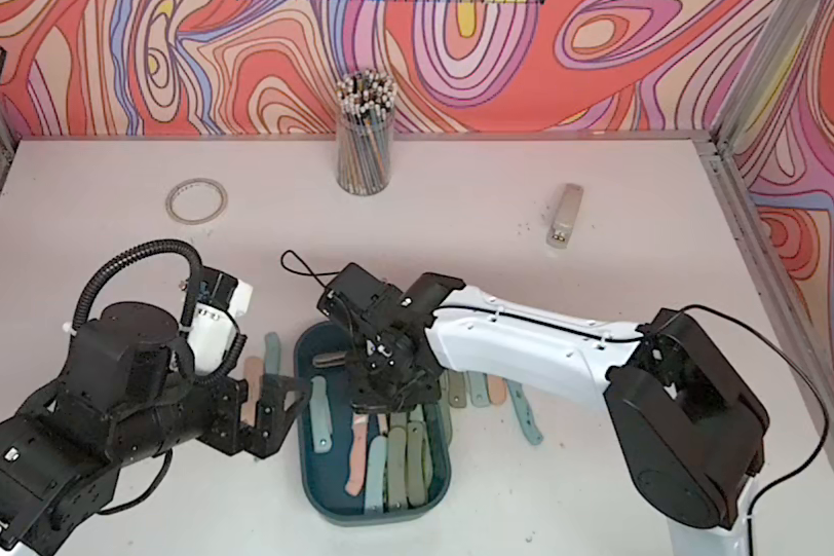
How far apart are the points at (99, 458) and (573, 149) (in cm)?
95.3
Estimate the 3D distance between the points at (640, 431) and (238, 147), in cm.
87.2
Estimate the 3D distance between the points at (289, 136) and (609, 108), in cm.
53.2
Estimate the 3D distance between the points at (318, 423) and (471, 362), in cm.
33.8
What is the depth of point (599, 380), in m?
0.53
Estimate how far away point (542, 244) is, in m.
1.10
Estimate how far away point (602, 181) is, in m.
1.18
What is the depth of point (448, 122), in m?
1.25
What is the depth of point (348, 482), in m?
0.87
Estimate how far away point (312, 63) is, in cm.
116.7
